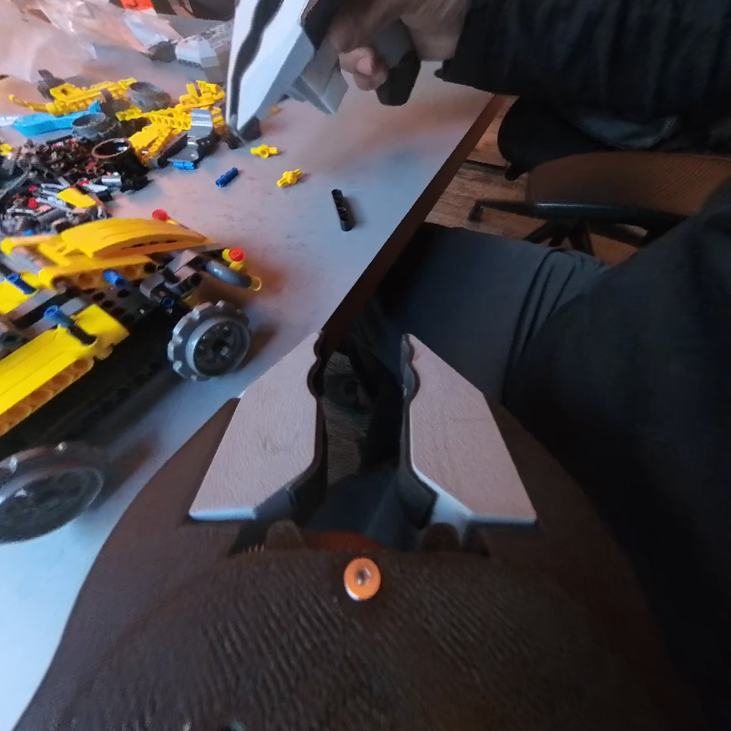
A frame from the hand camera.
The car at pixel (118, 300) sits 5.7 in from the camera.
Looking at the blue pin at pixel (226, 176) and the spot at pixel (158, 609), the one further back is the blue pin at pixel (226, 176).
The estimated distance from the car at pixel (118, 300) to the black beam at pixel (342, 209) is 5.7 in.
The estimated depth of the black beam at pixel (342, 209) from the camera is 8.5 in.
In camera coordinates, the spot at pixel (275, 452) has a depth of 3.0 in.
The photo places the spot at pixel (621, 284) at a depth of 7.0 in.
